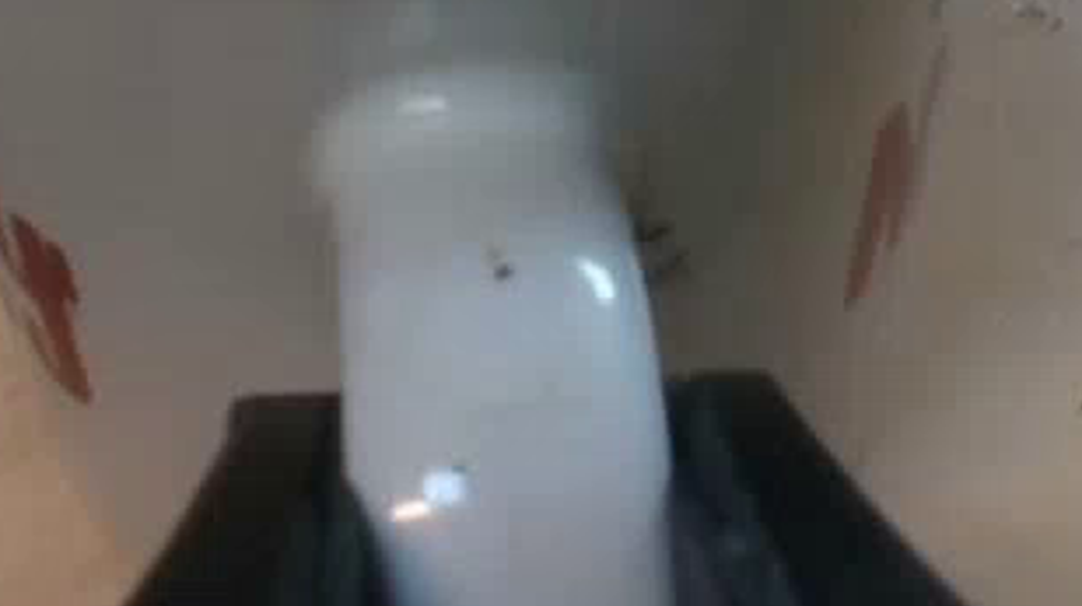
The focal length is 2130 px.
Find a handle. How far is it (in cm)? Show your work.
Location: (502, 376)
Edge pixels: (351, 485), (668, 453)
Size in the image = √((668 - 351)² + (485 - 453)²) = 319 px
Actual size ≈ 1.5 cm
Distance from the camera = focal length × actual size / size in the image = 2130 × 1.5 / 319 = 10.0 cm
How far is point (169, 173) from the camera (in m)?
0.128
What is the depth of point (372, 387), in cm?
10.2
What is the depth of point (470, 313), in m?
0.105
